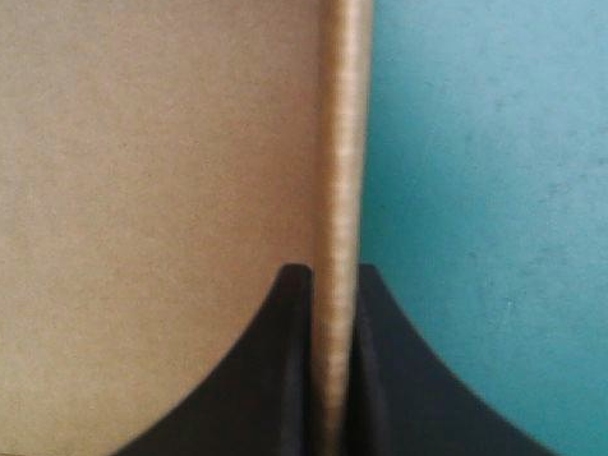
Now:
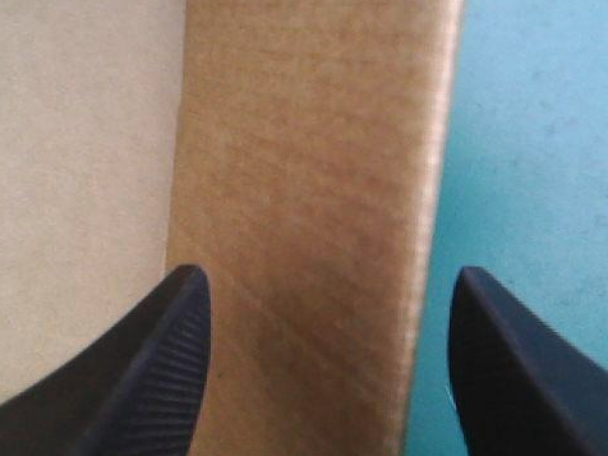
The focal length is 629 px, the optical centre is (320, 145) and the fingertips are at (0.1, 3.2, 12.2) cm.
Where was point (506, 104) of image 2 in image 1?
[455, 81]
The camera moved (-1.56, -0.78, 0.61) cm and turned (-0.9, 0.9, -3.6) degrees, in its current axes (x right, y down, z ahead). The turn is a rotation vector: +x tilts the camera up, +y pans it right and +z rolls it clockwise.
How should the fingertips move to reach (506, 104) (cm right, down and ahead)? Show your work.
Match in image 1: (455, 81)
Lens distortion: small
With the camera's turn undone = (455, 81) rotated by (0.9, -0.9, 3.6) degrees = (449, 80)
Shift in x = 449 - 506 = -57 px
Pixels from centre = 449 - 320 = 129 px
Depth = (focal length * move right - pixels from centre * move ahead) / shift = (629 * (-1.56) - 129 * 0.61) / (-57) = (-981.24 - 78.69) / (-57) = -1059.93 / (-57) = 18.6 cm
Right of the camera = (x - centre x) * depth / focal length = (506 - 320) * 18.6 / 629 = 5.5 cm
Down from the camera = (y - centre y) * depth / focal length = (104 - 145) * 18.6 / 629 = -1.2 cm
Offset = (right, down, depth) - fingertips = (5.5, -1.2, 18.6) - (0.1, 3.2, 12.2) = (5.4, -4.4, 6.4) cm
Would the fingertips close on that exact spot? no
